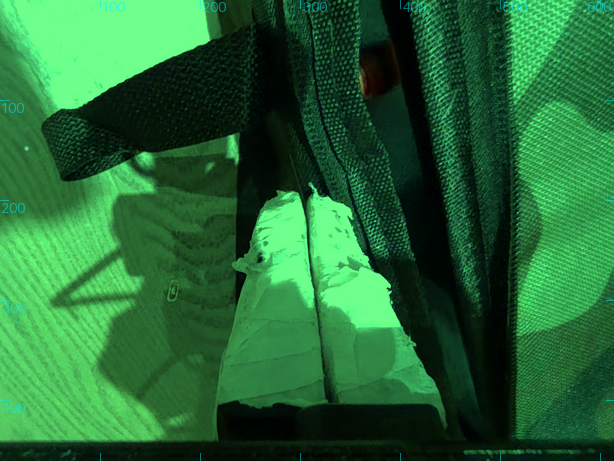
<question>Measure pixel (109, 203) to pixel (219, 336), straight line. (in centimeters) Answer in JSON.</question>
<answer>{"value_cm": 11.9}</answer>
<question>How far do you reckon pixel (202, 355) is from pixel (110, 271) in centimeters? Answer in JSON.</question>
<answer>{"value_cm": 9.0}</answer>
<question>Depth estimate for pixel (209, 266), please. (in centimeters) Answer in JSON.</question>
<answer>{"value_cm": 26.7}</answer>
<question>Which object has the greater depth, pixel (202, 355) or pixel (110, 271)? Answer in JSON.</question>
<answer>{"value": "pixel (202, 355)"}</answer>
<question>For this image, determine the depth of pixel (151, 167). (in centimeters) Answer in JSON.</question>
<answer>{"value_cm": 23.4}</answer>
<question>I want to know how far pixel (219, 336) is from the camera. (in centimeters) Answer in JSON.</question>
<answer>{"value_cm": 28.8}</answer>
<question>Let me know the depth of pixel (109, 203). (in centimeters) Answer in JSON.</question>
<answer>{"value_cm": 23.6}</answer>
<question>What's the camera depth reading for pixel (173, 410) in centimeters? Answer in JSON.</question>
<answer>{"value_cm": 29.9}</answer>
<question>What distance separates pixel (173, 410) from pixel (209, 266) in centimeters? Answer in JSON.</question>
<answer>{"value_cm": 12.2}</answer>
